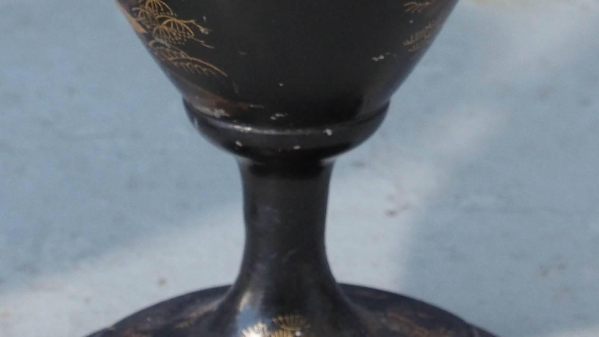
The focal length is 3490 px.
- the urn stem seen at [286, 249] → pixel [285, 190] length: 1.4 centimeters
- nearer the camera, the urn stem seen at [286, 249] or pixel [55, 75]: the urn stem seen at [286, 249]
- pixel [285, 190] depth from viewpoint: 78.7 centimeters
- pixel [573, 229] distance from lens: 90.0 centimeters
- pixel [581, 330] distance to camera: 84.3 centimeters
